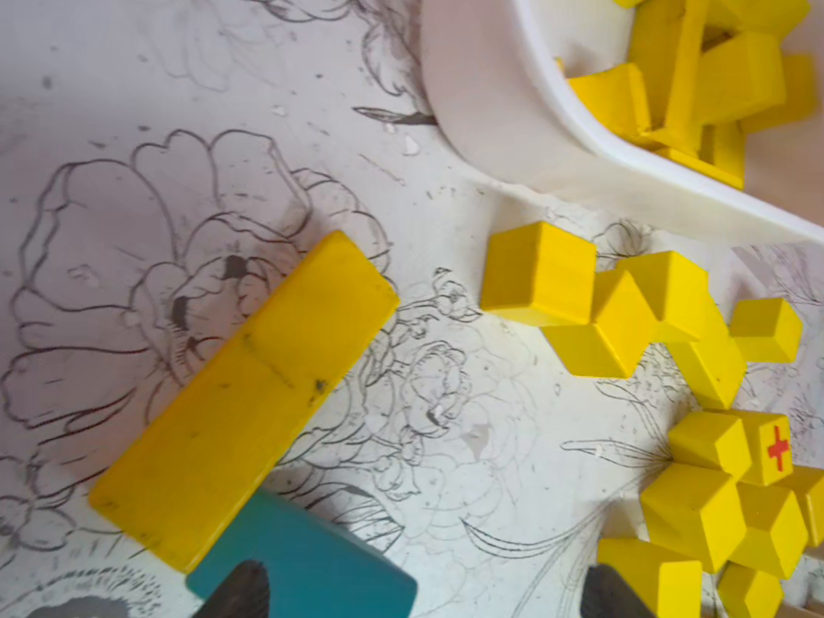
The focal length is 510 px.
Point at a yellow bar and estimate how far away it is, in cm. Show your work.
Position in the image: (244, 392)
Endpoints: (207, 362), (299, 435)
Apparent size = √((299 - 207)² + (435 - 362)²) = 117 px
Actual size ≈ 3.1 cm
Depth = focal length × actual size / apparent size = 510 × 3.1 / 117 = 13.5 cm
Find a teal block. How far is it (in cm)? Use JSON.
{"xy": [306, 606], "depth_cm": 13.4}
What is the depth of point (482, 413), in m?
0.197
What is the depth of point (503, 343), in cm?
20.4
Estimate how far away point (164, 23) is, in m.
0.146
